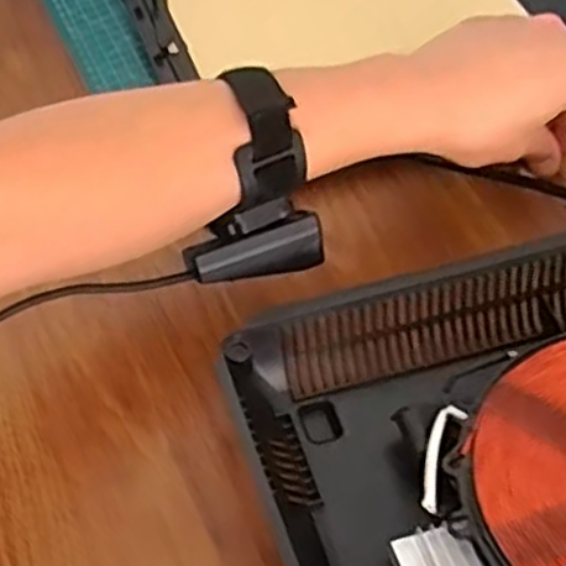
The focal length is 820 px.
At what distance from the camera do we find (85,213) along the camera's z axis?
356 millimetres

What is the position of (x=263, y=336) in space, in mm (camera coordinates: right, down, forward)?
(-11, 27, 413)

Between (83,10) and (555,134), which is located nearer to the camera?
(555,134)

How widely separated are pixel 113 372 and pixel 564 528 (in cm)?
23.3

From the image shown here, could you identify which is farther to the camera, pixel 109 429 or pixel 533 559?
pixel 109 429

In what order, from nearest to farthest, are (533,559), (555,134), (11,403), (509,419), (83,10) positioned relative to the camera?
(533,559) < (509,419) < (11,403) < (555,134) < (83,10)

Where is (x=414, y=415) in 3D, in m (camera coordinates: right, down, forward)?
(0.060, 0.063, 0.397)

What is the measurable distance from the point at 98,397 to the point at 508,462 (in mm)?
206

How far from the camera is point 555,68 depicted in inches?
17.51

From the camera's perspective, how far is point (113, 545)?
38.8 cm

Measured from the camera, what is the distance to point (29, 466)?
1.349ft

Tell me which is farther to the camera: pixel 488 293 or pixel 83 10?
pixel 83 10

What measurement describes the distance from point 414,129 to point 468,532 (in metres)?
0.19

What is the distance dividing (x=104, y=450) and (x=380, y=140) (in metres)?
0.21

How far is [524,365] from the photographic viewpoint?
15.88 inches

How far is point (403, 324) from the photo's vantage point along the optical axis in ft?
1.44

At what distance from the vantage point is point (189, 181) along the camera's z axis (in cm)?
37.5

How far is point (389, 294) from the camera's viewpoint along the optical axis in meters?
0.43

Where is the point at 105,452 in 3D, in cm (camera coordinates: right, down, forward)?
(-9.3, 8.9, 41.6)

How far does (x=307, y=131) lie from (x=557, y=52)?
0.465ft

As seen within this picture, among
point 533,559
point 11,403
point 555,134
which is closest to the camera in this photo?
point 533,559

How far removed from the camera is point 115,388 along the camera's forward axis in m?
0.44

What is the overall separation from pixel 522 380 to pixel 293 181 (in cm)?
14.0
